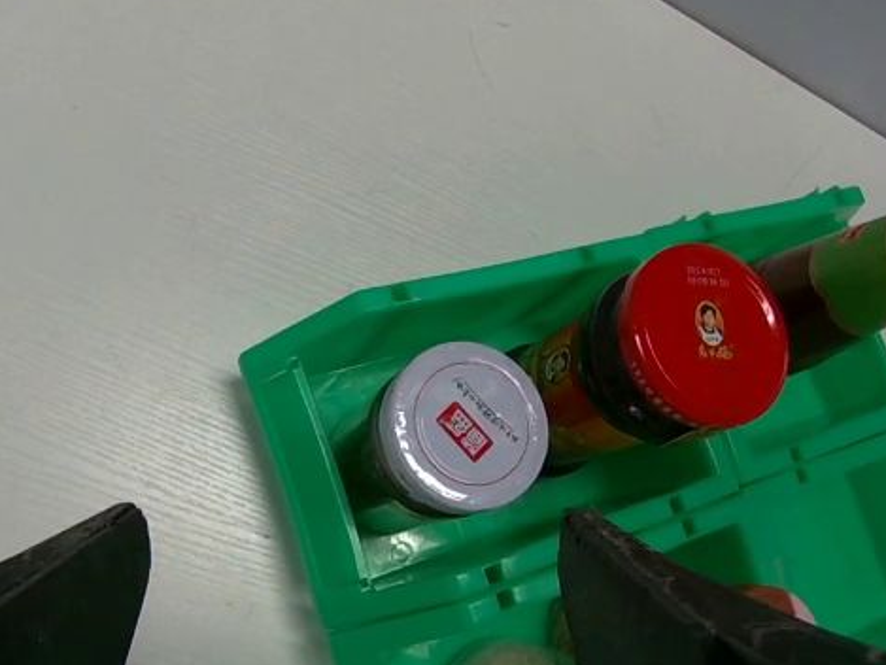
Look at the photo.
Which one's closer to the fingers, the red-capped dark jar or the green tray located at [841, 518]? Answer in a sentence.

Looking at the red-capped dark jar and the green tray located at [841, 518], the one closer to the robot's fingers is the red-capped dark jar.

